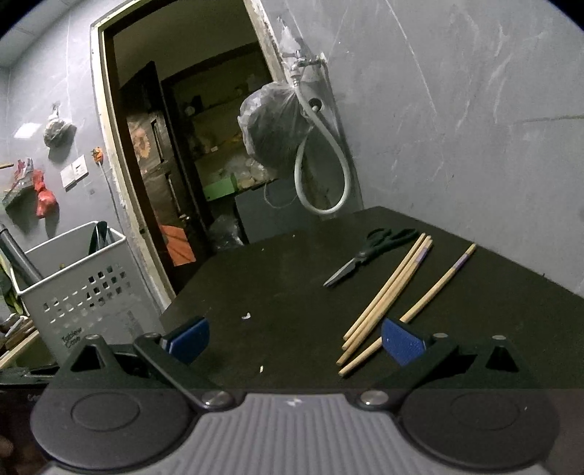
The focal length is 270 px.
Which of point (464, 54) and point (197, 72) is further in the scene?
point (197, 72)

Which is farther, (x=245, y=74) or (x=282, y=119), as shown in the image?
(x=245, y=74)

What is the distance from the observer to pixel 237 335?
286 mm

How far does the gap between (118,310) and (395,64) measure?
1.593ft

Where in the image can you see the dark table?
(277, 278)

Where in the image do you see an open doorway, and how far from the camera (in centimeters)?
[175,154], 162.9 centimeters

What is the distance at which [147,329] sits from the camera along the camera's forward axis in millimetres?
224

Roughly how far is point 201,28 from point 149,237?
5.451 feet

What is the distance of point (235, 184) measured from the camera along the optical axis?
210.7 centimetres

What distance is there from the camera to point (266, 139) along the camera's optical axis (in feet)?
2.437

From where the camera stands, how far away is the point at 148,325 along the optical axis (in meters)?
0.226

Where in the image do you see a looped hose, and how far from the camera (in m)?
(321, 172), 0.902 m

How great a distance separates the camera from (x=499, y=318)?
168 mm

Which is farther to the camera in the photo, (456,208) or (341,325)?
(456,208)

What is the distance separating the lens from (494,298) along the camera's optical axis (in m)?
0.192

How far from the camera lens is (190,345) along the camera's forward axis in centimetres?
10.8

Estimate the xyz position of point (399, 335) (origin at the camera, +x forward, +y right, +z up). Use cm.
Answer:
(10.9, 4.5, -3.6)

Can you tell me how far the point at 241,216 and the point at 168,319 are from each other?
102.9cm

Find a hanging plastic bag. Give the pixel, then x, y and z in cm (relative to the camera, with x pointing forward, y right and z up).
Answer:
(274,124), at (72.2, -6.5, 37.1)

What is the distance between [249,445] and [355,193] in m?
0.899

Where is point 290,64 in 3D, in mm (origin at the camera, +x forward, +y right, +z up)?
(695, -19, 585)
